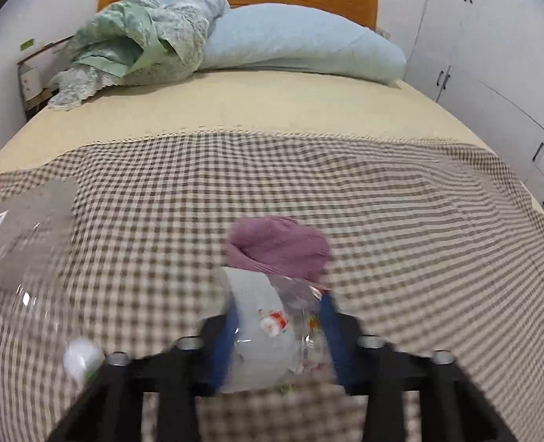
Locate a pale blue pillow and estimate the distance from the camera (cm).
[302, 43], 69.2cm

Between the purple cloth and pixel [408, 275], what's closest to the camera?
The purple cloth

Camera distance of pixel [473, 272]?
23.1cm

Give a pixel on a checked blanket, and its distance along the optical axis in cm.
[420, 251], 24.6cm

